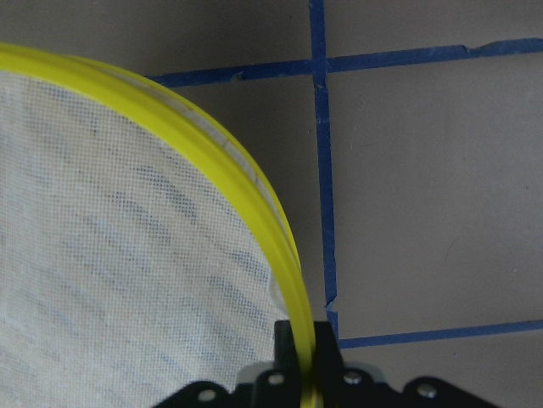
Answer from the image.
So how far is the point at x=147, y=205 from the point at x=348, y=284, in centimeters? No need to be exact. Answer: 23 centimeters
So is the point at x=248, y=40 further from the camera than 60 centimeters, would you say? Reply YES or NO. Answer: NO
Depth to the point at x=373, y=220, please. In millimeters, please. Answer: 318 millimeters
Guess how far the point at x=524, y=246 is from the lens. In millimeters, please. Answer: 327 millimeters
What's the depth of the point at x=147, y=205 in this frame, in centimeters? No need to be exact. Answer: 15 centimeters
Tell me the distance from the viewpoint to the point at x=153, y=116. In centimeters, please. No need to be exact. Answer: 11 centimeters
